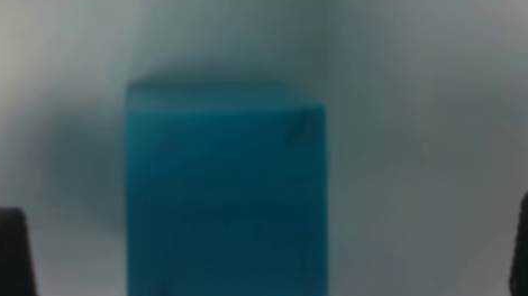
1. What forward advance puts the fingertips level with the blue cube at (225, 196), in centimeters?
0.7 cm.
